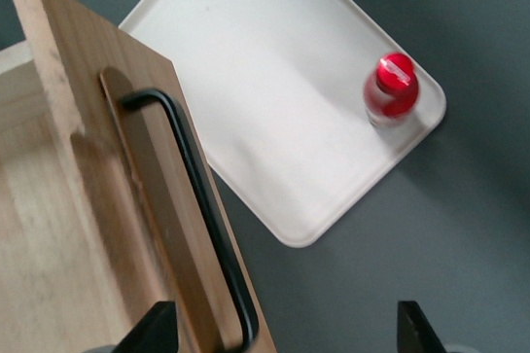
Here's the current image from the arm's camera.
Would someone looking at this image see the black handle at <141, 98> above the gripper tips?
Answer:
Yes.
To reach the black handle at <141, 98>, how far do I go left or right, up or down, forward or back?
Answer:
Looks like 84 millimetres left, 91 millimetres up and 67 millimetres forward.
